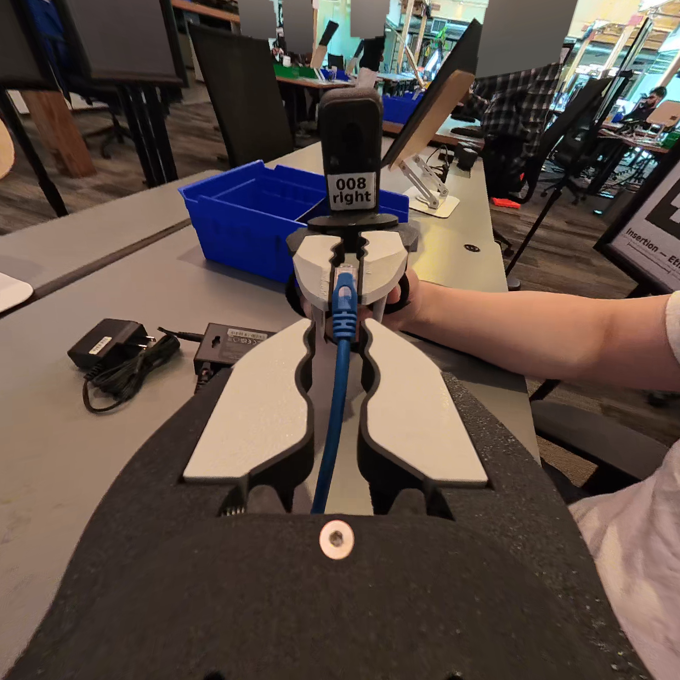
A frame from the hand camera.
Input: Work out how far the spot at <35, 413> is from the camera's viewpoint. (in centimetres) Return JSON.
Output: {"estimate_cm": 24.3}
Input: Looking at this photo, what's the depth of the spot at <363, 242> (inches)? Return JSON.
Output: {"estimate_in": 7.1}
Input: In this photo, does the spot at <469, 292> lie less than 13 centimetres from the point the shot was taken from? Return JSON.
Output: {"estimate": false}
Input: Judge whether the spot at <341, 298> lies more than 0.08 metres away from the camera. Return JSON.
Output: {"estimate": true}
